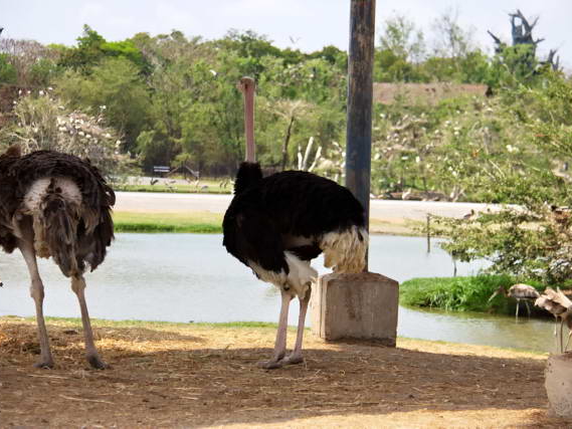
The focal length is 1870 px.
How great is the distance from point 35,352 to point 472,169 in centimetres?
1845

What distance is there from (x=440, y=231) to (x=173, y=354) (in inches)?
617

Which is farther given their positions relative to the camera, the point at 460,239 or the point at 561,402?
the point at 460,239

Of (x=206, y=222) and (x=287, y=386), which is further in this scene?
(x=206, y=222)

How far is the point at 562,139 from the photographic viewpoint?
1082 inches

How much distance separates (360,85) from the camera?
687 inches

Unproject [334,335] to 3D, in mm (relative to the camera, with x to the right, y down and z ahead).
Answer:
(425, 1064, 16450)

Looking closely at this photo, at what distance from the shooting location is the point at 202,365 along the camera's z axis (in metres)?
13.7

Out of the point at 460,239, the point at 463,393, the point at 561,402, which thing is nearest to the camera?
the point at 561,402

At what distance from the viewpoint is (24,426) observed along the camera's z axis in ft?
30.8

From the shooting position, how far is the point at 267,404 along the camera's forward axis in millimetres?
11218

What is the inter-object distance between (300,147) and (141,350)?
62213 mm

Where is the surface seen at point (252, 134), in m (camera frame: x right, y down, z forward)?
(-0.27, -0.67, 15.43)

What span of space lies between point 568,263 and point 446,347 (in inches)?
399

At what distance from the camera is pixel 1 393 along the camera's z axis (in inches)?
425

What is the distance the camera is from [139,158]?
2873 inches

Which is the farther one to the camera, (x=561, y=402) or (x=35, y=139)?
(x=35, y=139)

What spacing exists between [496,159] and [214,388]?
60.3 ft

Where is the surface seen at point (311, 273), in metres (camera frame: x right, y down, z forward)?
(0.18, 0.43, 13.50)

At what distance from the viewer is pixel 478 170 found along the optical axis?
30367 mm

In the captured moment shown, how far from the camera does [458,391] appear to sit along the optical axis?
41.3 feet

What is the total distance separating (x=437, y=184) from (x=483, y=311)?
30.4 metres

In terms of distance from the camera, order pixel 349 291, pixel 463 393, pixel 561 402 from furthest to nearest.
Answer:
pixel 349 291 → pixel 463 393 → pixel 561 402
